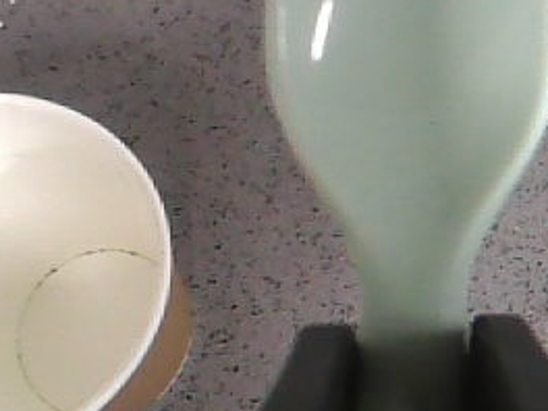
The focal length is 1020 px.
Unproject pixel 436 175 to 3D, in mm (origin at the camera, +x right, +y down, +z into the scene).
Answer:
(19, -3, 120)

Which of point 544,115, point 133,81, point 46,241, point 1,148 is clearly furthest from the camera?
point 133,81

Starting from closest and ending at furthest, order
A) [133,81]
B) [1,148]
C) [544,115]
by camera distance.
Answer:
[544,115], [1,148], [133,81]

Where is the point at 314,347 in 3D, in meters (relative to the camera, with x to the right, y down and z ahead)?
(0.004, 0.015, 0.109)

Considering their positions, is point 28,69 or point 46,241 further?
point 28,69

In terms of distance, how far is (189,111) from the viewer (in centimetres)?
38.9

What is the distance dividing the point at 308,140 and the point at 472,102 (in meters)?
0.02

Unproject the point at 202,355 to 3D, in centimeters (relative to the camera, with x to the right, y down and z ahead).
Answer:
(-2.4, 5.2, 36.7)

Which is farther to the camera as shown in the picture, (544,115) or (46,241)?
(46,241)

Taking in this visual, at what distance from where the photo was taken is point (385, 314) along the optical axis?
0.12 meters

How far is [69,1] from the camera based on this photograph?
40.5cm

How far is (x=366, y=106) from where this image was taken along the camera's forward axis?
12.2cm

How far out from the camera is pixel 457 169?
4.70 inches

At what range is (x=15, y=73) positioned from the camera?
1.315 feet

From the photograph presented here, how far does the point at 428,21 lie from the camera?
0.397ft

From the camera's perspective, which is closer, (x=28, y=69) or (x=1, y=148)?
(x=1, y=148)

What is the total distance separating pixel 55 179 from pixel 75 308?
0.07 m

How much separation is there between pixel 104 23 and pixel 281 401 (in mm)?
322

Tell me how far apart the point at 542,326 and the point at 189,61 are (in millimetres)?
163

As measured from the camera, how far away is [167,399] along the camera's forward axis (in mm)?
364

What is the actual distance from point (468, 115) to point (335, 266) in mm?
252

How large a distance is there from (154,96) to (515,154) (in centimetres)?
28.5

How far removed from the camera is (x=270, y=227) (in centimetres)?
37.5
